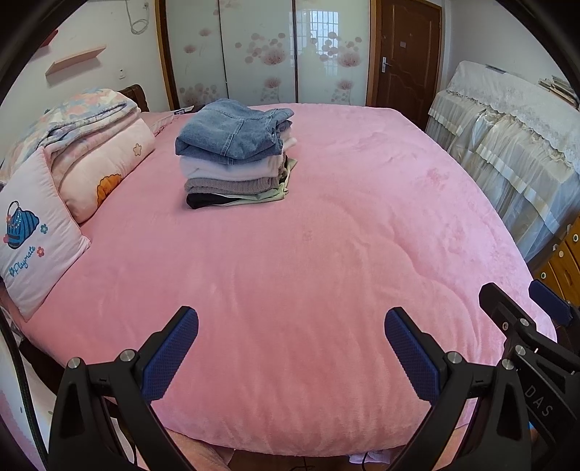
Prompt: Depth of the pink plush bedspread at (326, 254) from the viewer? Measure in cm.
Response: Roughly 43.6 centimetres

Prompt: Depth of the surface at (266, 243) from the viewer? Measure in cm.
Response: Roughly 46.1 centimetres

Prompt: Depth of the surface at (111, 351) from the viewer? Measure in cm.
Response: Roughly 29.1 centimetres

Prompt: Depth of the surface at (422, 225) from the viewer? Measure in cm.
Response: Roughly 48.0 centimetres

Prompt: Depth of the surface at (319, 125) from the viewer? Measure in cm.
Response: Roughly 99.1 centimetres

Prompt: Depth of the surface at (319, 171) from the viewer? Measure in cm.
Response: Roughly 66.2 centimetres

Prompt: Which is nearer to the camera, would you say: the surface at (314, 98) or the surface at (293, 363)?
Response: The surface at (293, 363)

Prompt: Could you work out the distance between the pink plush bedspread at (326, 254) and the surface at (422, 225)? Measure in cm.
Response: Roughly 26.8 centimetres

